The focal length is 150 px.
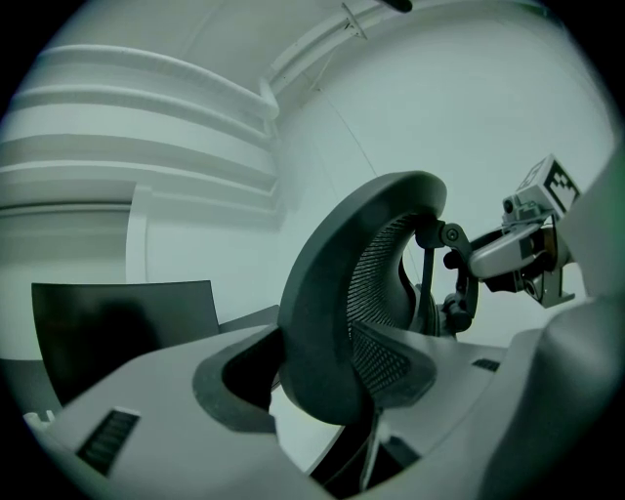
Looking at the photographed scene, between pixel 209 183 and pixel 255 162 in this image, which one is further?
pixel 255 162

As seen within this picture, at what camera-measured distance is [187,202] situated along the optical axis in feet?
2.272

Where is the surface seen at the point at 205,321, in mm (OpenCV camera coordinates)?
(-439, 293, 479)

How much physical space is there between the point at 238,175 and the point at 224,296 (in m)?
0.887

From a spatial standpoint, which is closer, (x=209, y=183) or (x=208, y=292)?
(x=208, y=292)

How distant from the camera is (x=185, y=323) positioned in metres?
0.407

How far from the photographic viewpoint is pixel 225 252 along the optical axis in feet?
2.688

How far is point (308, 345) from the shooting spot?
9.2 centimetres

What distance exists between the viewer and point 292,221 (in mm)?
1189

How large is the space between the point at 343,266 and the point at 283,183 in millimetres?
1343

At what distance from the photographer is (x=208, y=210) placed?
79.3 centimetres

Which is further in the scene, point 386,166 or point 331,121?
point 331,121

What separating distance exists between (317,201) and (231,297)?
866mm

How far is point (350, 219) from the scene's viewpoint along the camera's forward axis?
0.092 meters

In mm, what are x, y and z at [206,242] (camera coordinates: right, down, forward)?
(-625, -39, 742)

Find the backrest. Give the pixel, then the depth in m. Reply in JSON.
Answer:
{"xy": [322, 293], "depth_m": 0.095}

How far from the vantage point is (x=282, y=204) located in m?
1.249

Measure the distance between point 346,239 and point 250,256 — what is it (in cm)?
97.7
